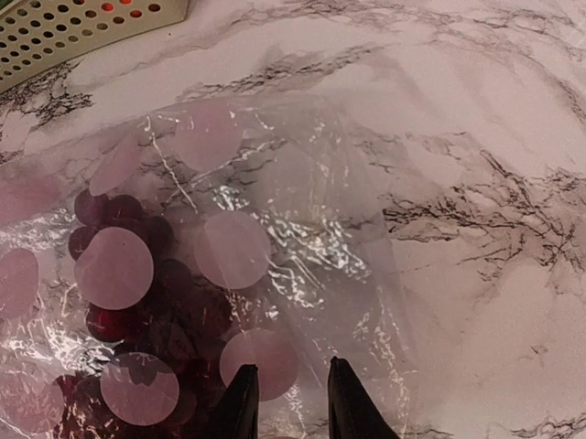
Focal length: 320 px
I'd like to know which is nearer the camera: the surface at (270, 412) or the surface at (377, 109).
Answer:
The surface at (270, 412)
So how far away from us is the surface at (510, 86) in this picture? Measure in centimeters.
Answer:
15.4 centimetres
How far apart are the surface at (345, 298) and the surface at (510, 86) in real space, point to point? Measure in centimeters.
Answer:
16.8 centimetres
